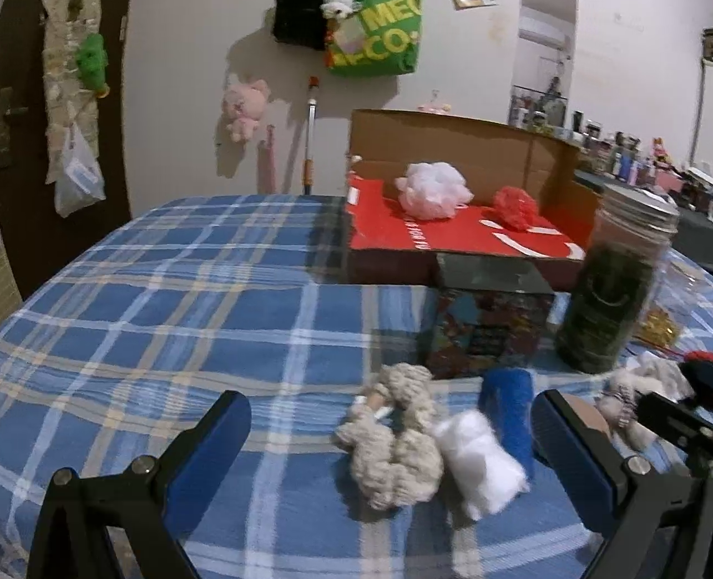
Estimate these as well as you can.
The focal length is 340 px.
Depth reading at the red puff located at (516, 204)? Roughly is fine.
About 0.42 m
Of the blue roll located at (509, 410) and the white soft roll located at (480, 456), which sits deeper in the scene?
The blue roll
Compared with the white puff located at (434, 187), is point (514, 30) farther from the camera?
Yes
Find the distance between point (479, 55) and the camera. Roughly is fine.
About 1.08 m
